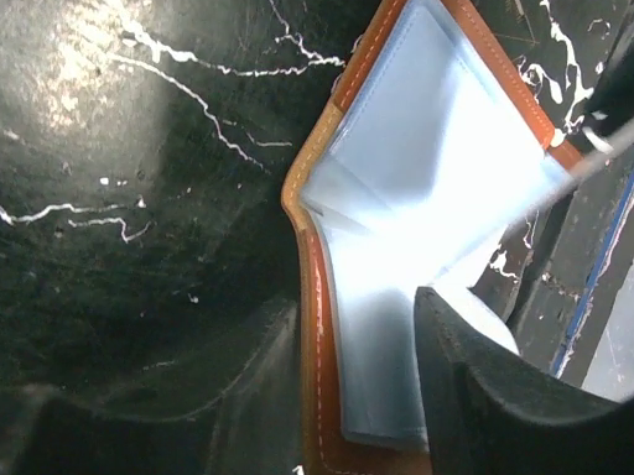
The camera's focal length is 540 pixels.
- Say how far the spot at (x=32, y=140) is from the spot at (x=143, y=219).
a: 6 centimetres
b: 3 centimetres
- b
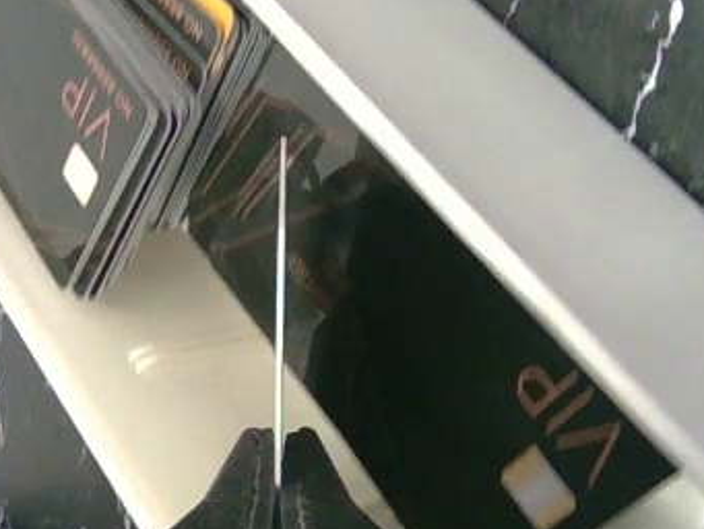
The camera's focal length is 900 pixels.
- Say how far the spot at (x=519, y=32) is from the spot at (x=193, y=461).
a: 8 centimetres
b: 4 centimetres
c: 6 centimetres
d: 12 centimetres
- d
